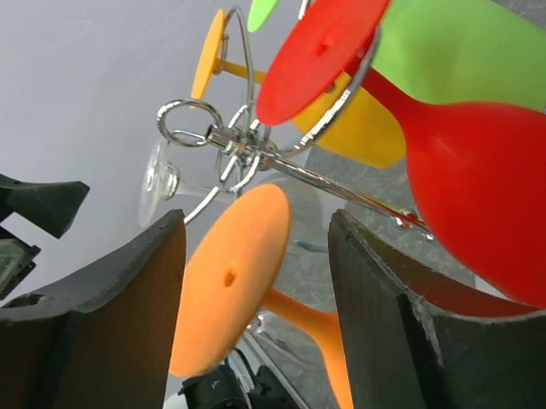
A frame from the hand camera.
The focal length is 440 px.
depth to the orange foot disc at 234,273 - 16.0 cm
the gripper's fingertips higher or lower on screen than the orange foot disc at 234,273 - higher
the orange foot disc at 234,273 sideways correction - left by 0.8 cm
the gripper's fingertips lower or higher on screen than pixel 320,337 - higher
